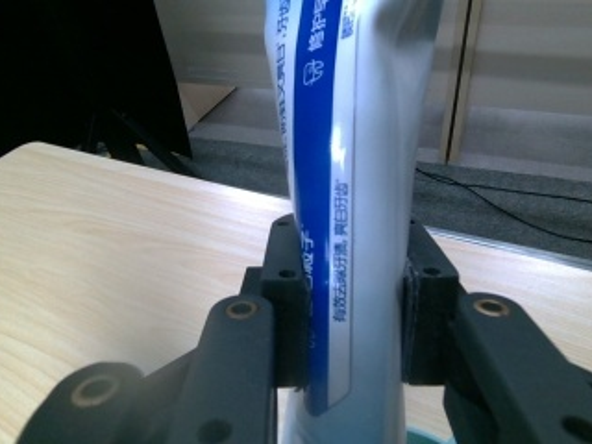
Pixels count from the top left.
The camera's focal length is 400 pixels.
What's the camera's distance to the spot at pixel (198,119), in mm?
1886
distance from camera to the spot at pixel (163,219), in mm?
426
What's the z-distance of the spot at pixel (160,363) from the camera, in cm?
30
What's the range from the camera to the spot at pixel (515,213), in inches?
48
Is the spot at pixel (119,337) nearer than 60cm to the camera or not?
yes
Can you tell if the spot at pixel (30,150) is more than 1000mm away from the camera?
no
